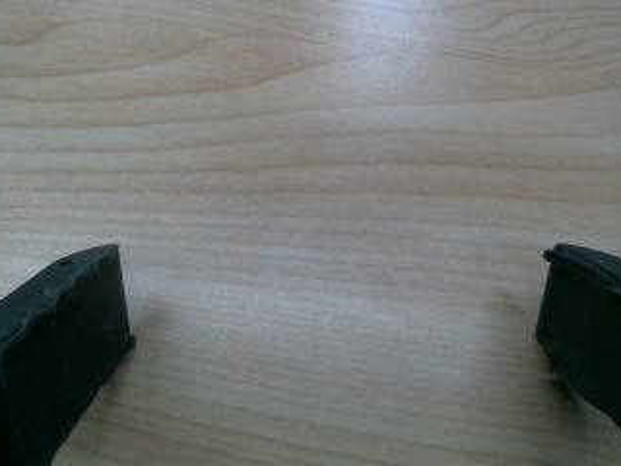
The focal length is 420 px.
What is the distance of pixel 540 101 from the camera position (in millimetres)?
157

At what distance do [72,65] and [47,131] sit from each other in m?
0.03

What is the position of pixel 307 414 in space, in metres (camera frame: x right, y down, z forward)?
(-0.001, 0.049, 0.113)

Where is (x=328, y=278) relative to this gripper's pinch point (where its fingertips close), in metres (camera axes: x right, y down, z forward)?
(0.001, 0.007, 0.016)

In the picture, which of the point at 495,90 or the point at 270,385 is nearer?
the point at 270,385

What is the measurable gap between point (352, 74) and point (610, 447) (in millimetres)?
141

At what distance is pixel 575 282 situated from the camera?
8.2cm

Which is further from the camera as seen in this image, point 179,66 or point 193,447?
point 179,66

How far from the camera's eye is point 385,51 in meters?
0.17

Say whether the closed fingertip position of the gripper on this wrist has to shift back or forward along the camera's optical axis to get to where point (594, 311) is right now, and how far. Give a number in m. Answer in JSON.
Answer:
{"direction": "back", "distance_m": 0.035}

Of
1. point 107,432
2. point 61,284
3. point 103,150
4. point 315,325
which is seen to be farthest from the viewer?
point 103,150

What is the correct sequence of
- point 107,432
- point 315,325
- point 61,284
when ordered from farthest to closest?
1. point 315,325
2. point 107,432
3. point 61,284

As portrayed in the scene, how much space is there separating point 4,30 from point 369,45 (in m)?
0.15

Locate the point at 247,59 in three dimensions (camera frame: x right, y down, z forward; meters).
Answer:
(-0.025, -0.069, 0.166)

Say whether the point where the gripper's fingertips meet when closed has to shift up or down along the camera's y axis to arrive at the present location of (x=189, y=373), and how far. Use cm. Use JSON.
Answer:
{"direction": "down", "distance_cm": 3.3}

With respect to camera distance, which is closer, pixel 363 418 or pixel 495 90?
pixel 363 418

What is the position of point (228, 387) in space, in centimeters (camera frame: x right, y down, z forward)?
(-2.3, 4.3, 11.6)

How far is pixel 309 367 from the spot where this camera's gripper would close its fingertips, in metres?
0.03

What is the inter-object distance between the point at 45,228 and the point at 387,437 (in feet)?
0.41

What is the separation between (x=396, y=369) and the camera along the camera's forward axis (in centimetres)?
11.8

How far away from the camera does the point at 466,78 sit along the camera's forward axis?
161mm

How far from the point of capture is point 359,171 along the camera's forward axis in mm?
144

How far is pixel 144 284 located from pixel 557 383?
12.2 centimetres

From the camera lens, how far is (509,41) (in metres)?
0.17

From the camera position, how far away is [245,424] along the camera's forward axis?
4.41 inches

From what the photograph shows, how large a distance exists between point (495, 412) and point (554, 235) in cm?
5.8

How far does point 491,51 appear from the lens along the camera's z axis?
16.7 cm
